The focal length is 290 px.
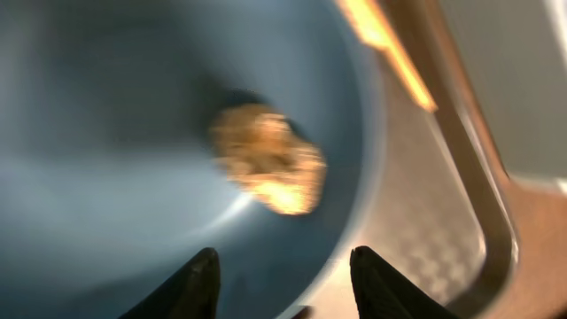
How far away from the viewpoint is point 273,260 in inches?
6.45

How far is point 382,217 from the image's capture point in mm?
185

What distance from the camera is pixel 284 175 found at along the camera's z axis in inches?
5.64

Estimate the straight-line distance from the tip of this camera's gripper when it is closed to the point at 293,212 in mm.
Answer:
64

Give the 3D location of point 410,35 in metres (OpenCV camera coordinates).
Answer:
(0.073, -0.073, 0.167)

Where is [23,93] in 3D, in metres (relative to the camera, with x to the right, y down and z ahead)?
(-0.129, -0.033, 0.140)

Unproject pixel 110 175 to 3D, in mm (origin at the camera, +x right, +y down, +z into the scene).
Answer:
(-94, 8, 153)

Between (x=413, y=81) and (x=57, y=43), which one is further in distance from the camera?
(x=413, y=81)

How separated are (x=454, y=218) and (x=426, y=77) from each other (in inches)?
3.84

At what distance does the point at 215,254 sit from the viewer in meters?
0.092

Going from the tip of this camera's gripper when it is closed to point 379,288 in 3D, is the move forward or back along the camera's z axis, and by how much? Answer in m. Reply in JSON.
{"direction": "back", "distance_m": 0.025}

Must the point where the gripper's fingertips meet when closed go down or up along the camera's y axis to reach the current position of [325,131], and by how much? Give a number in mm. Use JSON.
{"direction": "up", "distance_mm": 50}

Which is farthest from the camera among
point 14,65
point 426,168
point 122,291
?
point 426,168

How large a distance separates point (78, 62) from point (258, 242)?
0.133 metres

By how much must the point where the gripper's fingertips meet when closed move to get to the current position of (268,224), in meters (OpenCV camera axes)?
(-0.009, 0.004, 0.075)

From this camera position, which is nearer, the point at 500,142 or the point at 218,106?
the point at 218,106

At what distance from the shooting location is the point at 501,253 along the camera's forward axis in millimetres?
209

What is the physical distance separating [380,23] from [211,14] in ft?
0.306

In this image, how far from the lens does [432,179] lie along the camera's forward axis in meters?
0.187

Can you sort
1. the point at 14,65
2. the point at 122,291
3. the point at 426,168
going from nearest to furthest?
the point at 14,65, the point at 122,291, the point at 426,168

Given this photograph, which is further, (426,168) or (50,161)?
(426,168)

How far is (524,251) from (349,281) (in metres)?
0.141

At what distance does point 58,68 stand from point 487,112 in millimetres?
246

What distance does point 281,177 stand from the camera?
14.3 cm

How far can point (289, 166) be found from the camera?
0.471 feet

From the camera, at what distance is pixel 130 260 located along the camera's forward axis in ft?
0.530

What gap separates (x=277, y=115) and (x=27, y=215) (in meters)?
0.141
